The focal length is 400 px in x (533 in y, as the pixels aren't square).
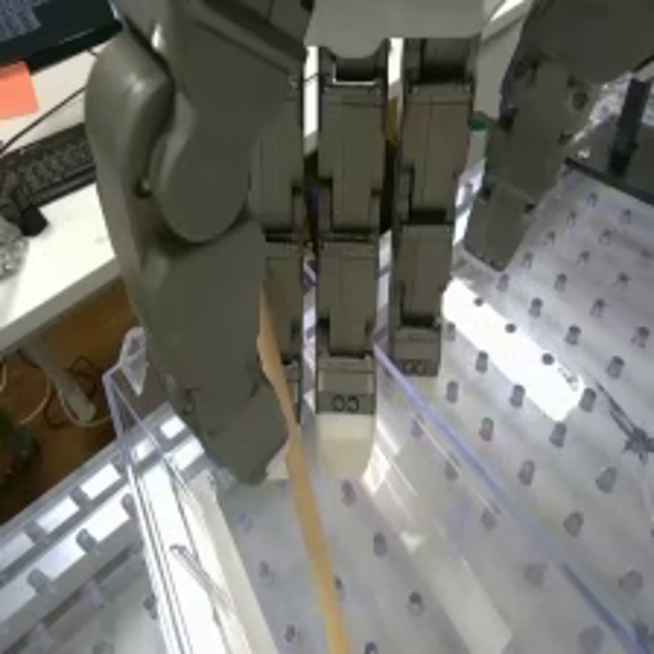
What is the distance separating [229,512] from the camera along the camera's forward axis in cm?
21.3

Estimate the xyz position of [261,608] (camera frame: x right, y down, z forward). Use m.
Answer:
(-0.032, 0.098, 0.182)

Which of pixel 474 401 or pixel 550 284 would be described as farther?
pixel 550 284

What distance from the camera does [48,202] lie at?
577 millimetres

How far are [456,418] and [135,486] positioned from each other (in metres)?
0.162

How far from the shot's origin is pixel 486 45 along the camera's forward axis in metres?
0.743

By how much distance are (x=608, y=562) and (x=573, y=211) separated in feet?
0.653

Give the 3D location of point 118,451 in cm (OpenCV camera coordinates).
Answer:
(-13.1, 5.9, 24.5)

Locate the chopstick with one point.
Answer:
(305, 497)

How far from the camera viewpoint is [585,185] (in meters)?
0.312

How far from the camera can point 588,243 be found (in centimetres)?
27.6

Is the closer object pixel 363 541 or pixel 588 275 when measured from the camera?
pixel 363 541

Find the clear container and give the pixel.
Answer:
(436, 418)

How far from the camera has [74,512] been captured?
0.230 m

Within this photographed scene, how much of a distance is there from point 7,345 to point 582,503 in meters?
0.551

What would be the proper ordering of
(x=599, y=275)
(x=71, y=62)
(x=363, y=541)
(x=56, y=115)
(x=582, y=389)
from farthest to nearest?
(x=71, y=62), (x=56, y=115), (x=599, y=275), (x=582, y=389), (x=363, y=541)

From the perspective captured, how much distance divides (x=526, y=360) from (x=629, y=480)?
0.066 meters

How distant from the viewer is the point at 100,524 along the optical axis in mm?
224

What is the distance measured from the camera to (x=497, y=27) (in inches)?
28.10
